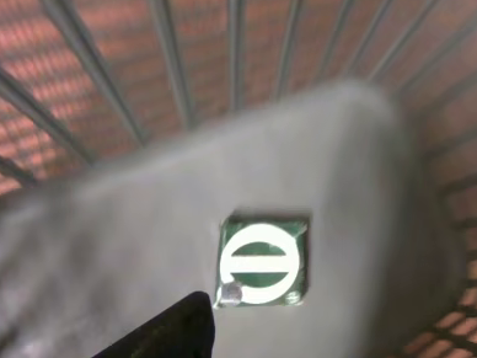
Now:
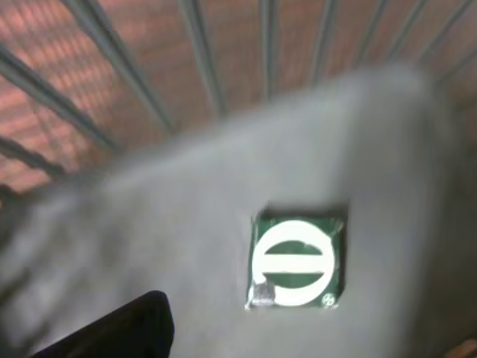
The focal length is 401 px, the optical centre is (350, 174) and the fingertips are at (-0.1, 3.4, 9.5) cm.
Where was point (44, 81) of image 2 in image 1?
[28, 93]
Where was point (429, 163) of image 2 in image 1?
[386, 170]
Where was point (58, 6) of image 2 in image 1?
[47, 24]
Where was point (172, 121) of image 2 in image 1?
[144, 132]
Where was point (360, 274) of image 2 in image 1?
[324, 273]
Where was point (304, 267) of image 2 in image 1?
[270, 267]
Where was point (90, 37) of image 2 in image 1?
[73, 52]
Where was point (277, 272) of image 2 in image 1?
[244, 272]
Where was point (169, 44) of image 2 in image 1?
[143, 60]
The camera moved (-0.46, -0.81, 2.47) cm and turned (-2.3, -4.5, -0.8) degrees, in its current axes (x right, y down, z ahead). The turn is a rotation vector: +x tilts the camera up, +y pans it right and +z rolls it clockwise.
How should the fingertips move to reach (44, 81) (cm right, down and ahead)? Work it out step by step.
Match in image 1: (28, 93)
Lens distortion: small
With the camera's turn undone = (28, 93) rotated by (2.3, 4.5, 0.8) degrees = (75, 77)
Disparity in x = 75 − 44 = 31 px
Pixels from centre = 75 − 350 = -275 px
Depth = (focal length × move right − pixels from centre × move ahead) / disparity = (401 × (-0.46) − (-275) × 2.47) / 31 = (-184.46 − (-679.25)) / 31 = 494.79 / 31 = 16.0 cm
Right of the camera ≈ -12.4 cm
Down from the camera ≈ -3.8 cm
From the fingertips = (right, down, depth) − fingertips = (-12.4, -3.8, 16.0) − (-0.1, 3.4, 9.5) = (-12.3, -7.2, 6.5) cm
Between the fingers? no
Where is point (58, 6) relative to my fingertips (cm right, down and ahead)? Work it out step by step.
Match in image 1: (47, 24)
Lens distortion: small
With the camera's turn undone = (47, 24) rotated by (2.3, 4.5, 0.8) degrees = (92, 10)
Disparity in x = 92 − 58 = 34 px
Pixels from centre = 92 − 350 = -258 px
Depth = (focal length × move right − pixels from centre × move ahead) / disparity = (401 × (-0.46) − (-258) × 2.47) / 34 = (-184.46 − (-637.26)) / 34 = 452.8 / 34 = 13.3 cm
Right of the camera ≈ -9.9 cm
Down from the camera ≈ -5.6 cm
From the fingertips = (right, down, depth) − fingertips = (-9.9, -5.6, 13.3) − (-0.1, 3.4, 9.5) = (-9.8, -9.0, 3.8) cm
Between the fingers? no
